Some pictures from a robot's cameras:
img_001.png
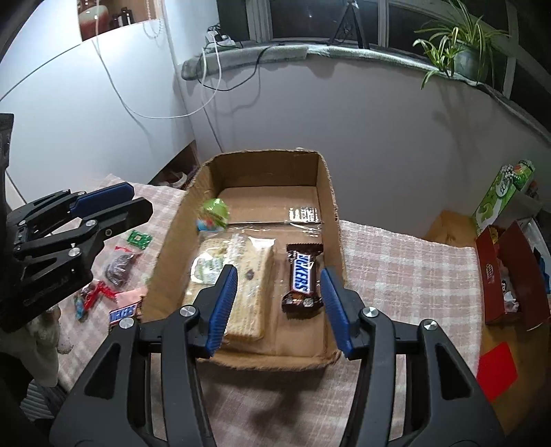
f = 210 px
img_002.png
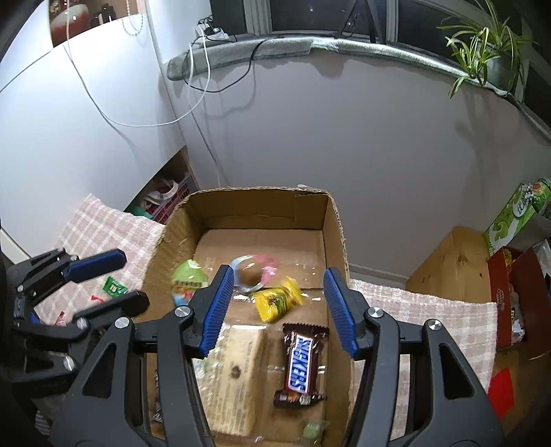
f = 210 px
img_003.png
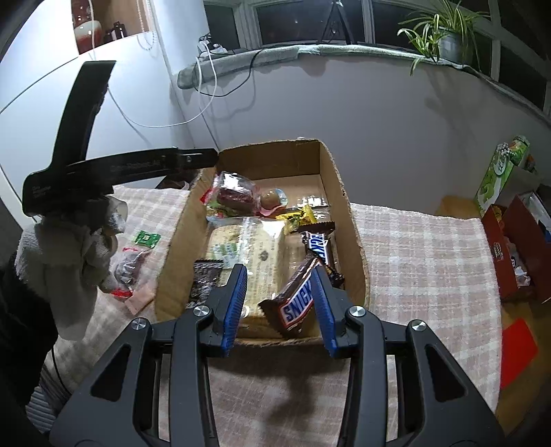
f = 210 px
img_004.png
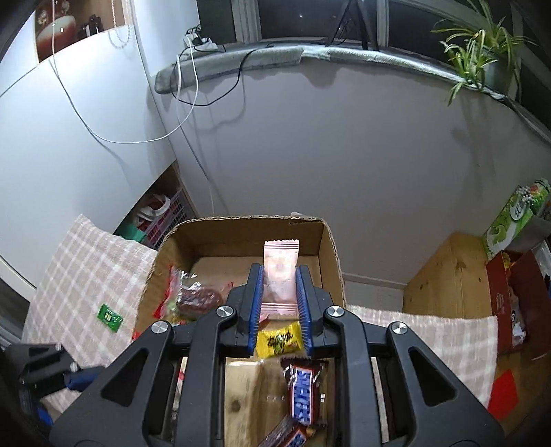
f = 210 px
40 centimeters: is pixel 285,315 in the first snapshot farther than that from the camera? No.
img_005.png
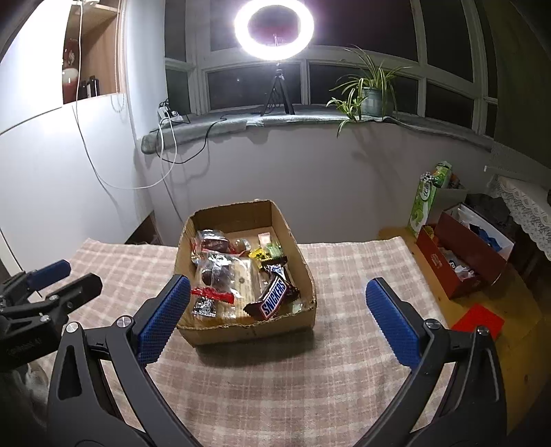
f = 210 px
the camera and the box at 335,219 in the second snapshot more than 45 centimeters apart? No.
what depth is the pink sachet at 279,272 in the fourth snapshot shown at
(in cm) 12 centimeters.
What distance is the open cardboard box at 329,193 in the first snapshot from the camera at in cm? 23 centimeters.
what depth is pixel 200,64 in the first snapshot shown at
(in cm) 50 centimeters.
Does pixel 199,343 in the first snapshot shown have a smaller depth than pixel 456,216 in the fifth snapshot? Yes.
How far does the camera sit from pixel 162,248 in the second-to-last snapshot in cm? 19 centimeters.
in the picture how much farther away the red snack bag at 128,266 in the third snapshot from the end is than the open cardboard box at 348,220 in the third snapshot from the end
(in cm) 4 centimeters.
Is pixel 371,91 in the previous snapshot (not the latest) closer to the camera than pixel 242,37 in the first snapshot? Yes.
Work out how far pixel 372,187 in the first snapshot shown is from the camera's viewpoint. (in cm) 64 centimeters.
